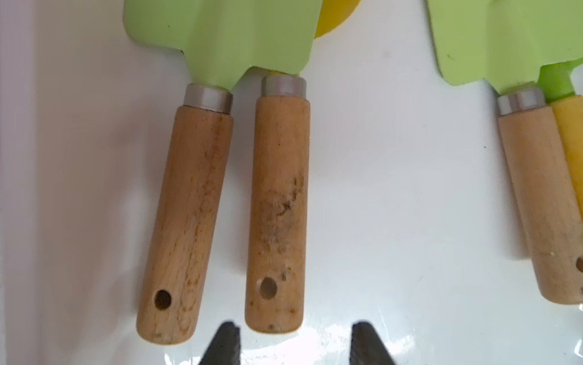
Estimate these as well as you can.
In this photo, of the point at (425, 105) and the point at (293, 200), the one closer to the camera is the point at (293, 200).
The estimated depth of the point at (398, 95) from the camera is 176 mm.
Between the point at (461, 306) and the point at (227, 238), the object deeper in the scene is the point at (461, 306).
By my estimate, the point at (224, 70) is 149 mm from the camera.
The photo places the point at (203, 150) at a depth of 146 mm.
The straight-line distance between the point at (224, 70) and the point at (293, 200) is 53 mm.
